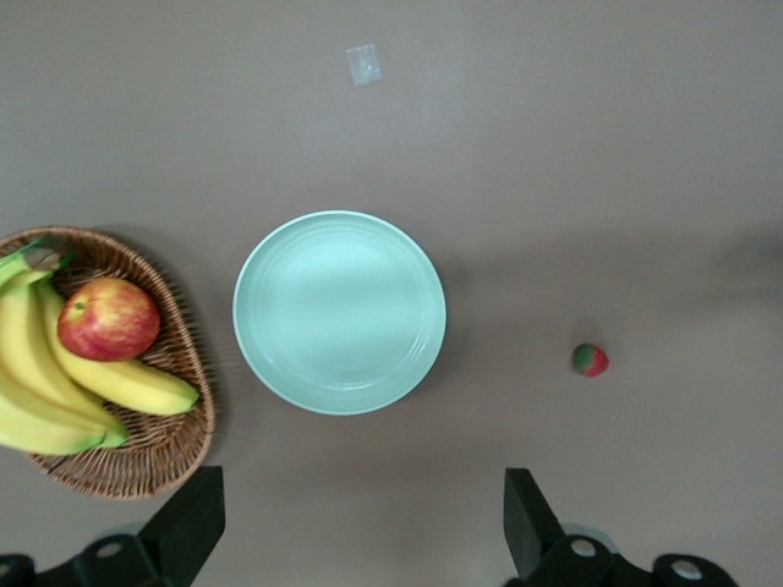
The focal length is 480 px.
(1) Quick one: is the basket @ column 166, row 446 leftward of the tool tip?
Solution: Yep.
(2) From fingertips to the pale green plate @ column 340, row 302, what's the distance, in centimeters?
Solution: 30.5 cm.
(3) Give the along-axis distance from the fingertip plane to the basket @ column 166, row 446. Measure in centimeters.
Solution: 31.7 cm.
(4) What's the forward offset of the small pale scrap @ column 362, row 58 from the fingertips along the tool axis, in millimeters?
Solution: 270 mm.
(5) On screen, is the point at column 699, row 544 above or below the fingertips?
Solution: Below.
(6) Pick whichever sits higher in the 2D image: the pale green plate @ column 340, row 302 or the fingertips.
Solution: The pale green plate @ column 340, row 302.
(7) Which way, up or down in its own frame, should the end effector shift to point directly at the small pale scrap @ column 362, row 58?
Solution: Up.
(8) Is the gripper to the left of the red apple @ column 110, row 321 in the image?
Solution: Nope.
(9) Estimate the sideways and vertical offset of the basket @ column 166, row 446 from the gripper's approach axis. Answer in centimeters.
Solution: 22.8 cm to the left and 12.1 cm down.
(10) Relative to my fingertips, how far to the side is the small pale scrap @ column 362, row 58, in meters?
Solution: 0.019 m to the left.
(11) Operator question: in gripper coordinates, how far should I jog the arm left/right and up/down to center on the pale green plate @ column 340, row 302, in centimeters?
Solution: 4.3 cm to the left and 3.2 cm up.
